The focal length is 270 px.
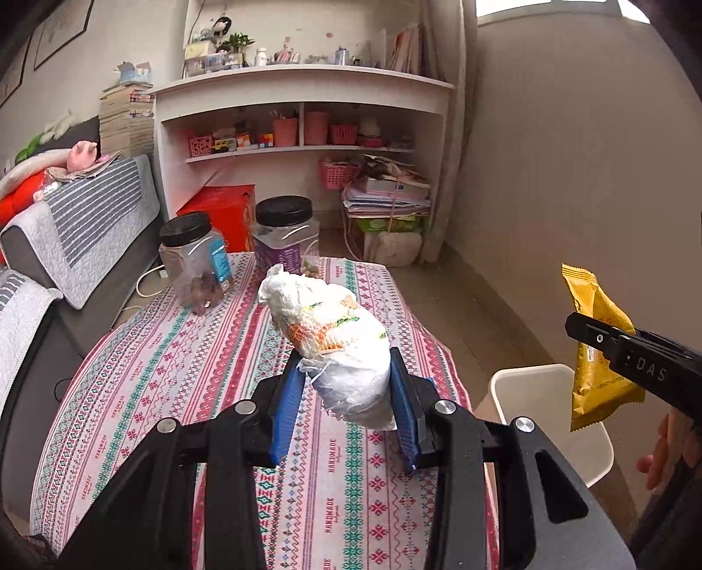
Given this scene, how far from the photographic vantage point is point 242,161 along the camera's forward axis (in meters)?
1.082

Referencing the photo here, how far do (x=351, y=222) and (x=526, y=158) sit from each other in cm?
69.3

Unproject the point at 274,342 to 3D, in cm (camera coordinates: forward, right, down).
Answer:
(39.7, -10.8, 8.0)

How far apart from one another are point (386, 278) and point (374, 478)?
0.397 metres

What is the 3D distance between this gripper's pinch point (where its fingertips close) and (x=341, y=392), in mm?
33

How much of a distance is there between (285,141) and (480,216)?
0.819 metres

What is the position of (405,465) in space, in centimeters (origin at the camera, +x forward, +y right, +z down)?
(24.9, 6.7, 19.6)

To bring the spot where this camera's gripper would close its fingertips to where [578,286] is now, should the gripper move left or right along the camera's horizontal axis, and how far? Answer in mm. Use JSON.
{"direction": "right", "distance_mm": 188}

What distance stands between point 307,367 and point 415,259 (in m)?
1.056

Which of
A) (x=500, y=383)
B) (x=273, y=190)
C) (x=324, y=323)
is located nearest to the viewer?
(x=324, y=323)

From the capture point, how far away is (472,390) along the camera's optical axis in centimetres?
62.4

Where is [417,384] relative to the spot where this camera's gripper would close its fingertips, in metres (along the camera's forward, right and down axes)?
(-0.040, 0.026, -0.001)

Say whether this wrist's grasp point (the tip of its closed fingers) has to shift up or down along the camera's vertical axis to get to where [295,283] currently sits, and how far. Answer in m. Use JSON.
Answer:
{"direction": "up", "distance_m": 0.038}

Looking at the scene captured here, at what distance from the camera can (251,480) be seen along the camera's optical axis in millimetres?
52

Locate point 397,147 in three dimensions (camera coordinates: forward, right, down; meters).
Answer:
(1.034, 0.222, -0.614)

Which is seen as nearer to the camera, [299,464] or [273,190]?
[299,464]

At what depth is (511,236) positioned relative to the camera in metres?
0.739

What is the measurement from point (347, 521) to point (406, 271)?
0.953m

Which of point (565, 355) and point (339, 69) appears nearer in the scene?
point (565, 355)

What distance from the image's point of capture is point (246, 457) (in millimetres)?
58

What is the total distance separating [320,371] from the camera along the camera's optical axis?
0.099 meters

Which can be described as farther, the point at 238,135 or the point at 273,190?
the point at 273,190

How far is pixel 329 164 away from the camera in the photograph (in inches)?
43.06

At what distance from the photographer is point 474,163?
2.818 ft

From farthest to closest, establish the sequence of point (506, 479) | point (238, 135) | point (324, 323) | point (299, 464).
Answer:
point (238, 135), point (299, 464), point (324, 323), point (506, 479)

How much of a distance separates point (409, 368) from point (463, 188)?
864 mm

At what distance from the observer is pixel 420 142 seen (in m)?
0.976
